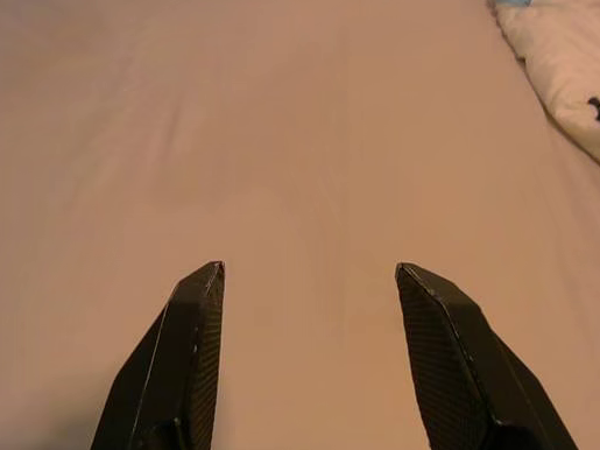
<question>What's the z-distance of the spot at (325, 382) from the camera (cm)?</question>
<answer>37.5</answer>
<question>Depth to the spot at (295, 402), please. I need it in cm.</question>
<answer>36.2</answer>
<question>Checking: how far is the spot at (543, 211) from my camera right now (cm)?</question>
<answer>54.9</answer>
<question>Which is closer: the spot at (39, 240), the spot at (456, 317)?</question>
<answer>spot at (456, 317)</answer>
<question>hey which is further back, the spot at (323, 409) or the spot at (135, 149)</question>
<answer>spot at (135, 149)</answer>
